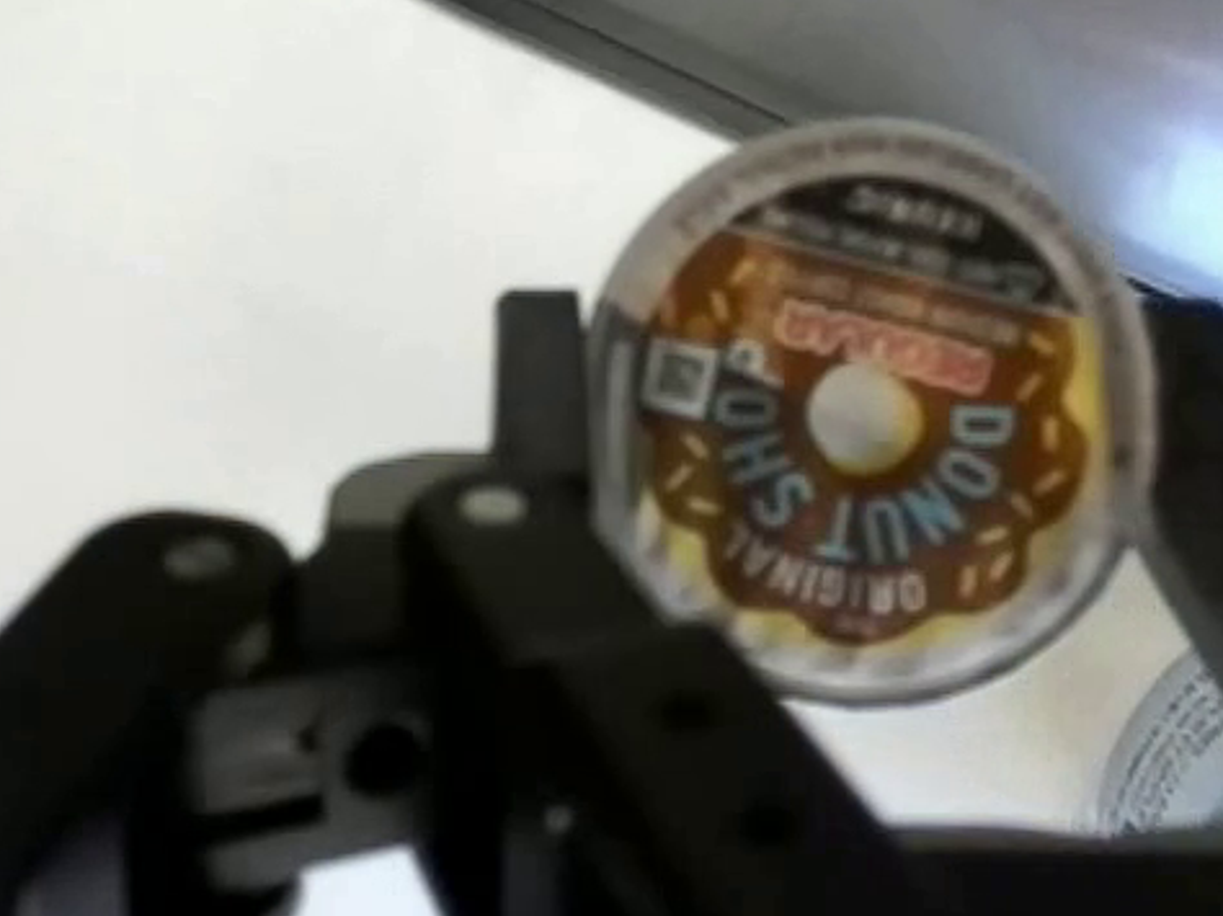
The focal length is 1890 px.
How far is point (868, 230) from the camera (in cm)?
15.9
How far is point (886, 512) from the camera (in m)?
0.158
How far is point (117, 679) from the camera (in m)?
0.105
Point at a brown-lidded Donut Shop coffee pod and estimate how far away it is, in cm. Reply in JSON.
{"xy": [868, 347], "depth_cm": 15.8}
